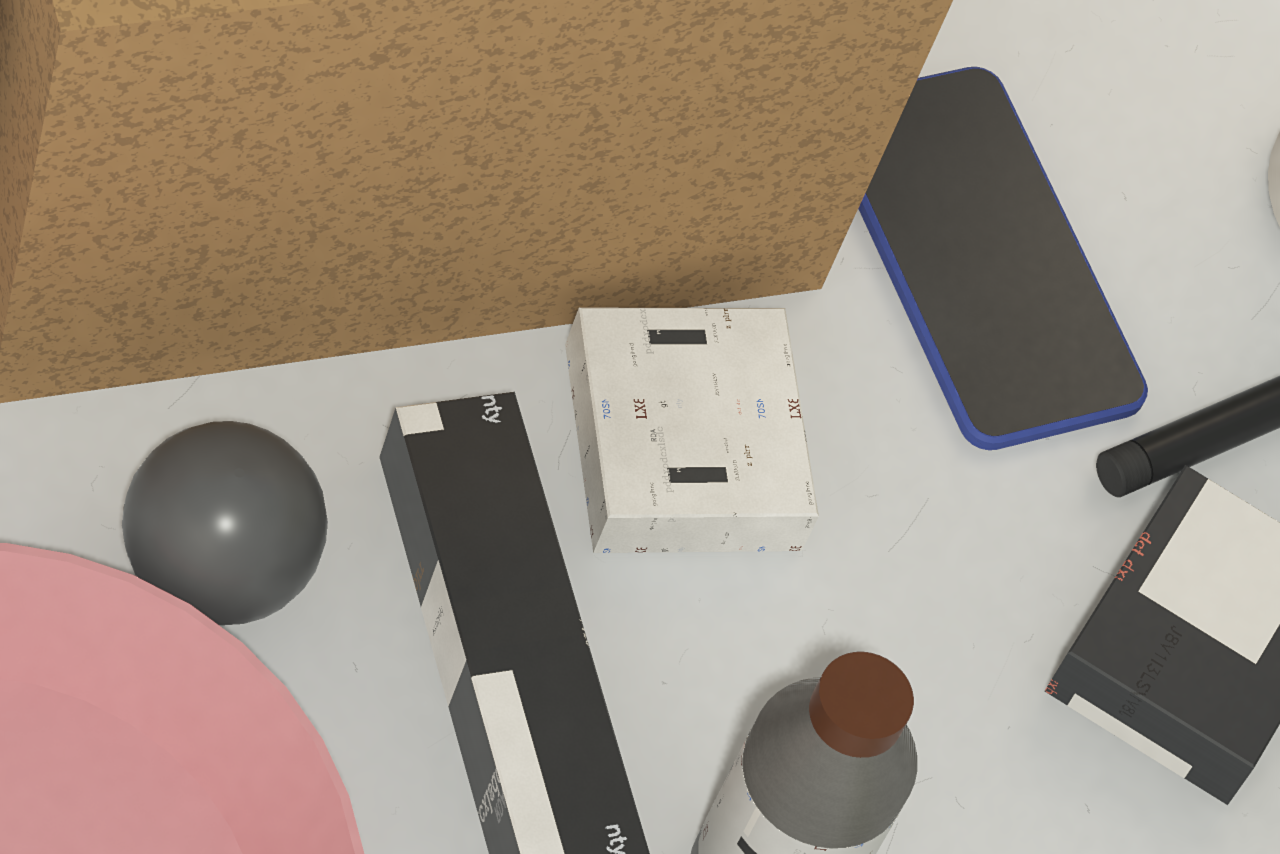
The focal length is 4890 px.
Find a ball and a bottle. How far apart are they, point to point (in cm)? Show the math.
Ball: at (226, 521), depth: about 156.0 cm
Bottle: at (820, 766), depth: about 150.7 cm
Offset across the image: about 20.2 cm
Depth offset = 156.0 - 150.7 = 5.3 cm
Straight-line distance = sqrt(offset across the image^2 + depth offset^2) = sqrt(20.2^2 + 5.3^2) = 20.9 cm
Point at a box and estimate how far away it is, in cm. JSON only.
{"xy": [1188, 640], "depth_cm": 165.2}
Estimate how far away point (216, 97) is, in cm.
150.7
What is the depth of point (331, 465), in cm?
165.2
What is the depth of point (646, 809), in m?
1.611
